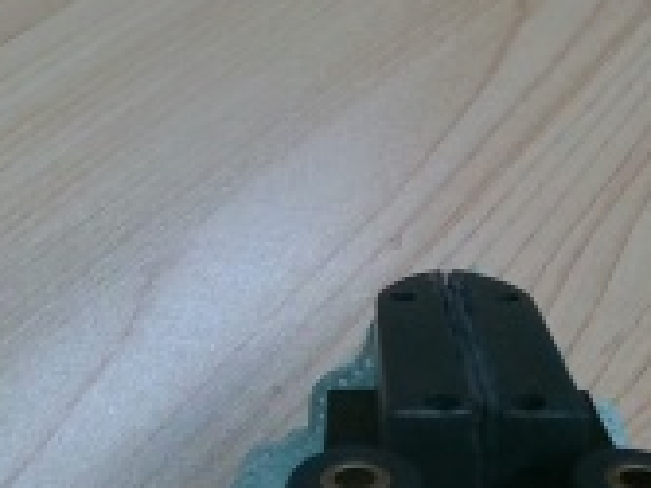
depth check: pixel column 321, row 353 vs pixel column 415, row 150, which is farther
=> Pixel column 415, row 150.
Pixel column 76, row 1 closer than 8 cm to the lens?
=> No.
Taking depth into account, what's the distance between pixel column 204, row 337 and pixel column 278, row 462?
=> 2.5 cm.
